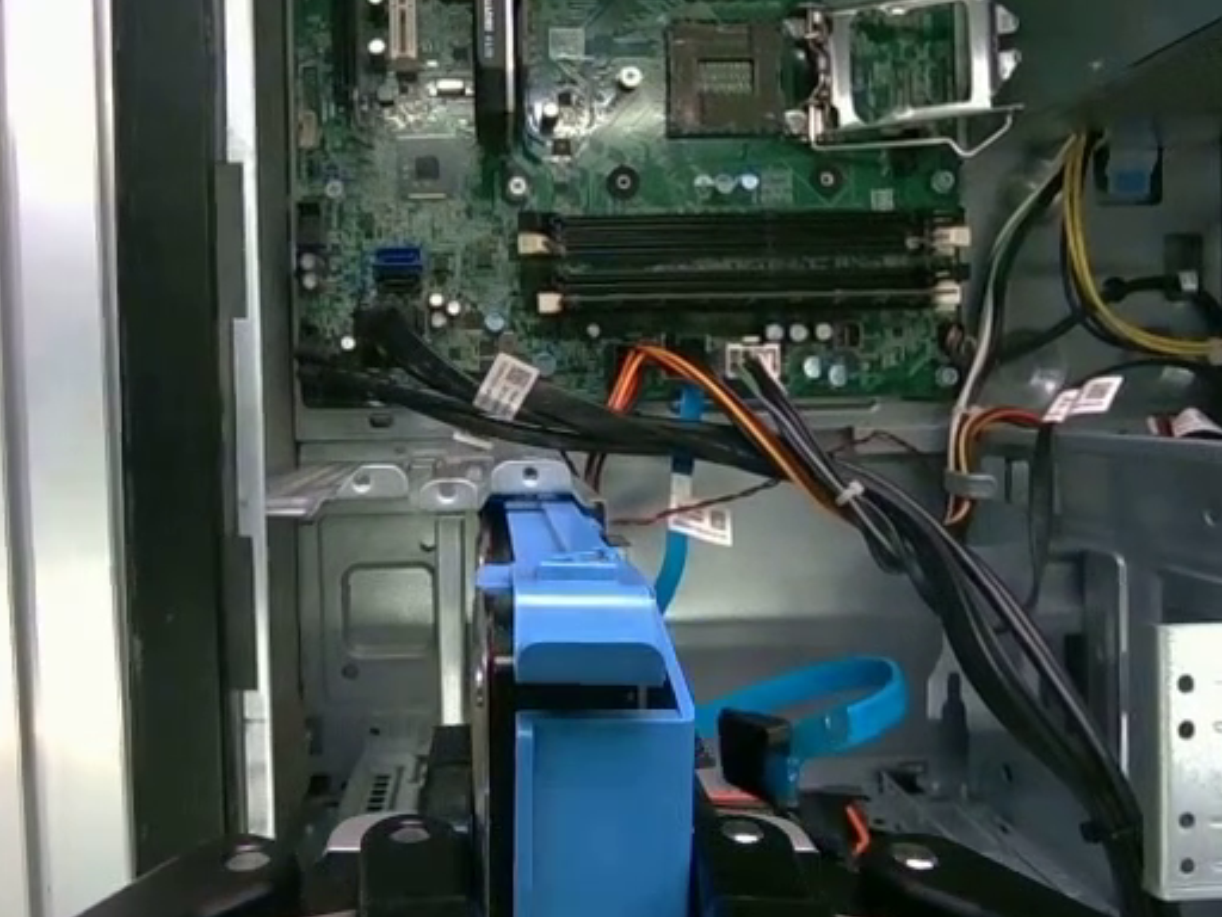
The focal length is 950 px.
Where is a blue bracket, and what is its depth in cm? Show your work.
Pixel: (602, 774)
Endpoints: (517, 729), (692, 711)
Span in the image = √((692 - 517)² + (729 - 711)²) = 176 px
Actual span ≈ 2.1 cm
Distance from the camera = focal length · actual span / span in the image = 950 · 2.1 / 176 = 11.3 cm
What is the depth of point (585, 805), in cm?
10.9
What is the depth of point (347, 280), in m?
0.343
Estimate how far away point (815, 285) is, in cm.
33.8
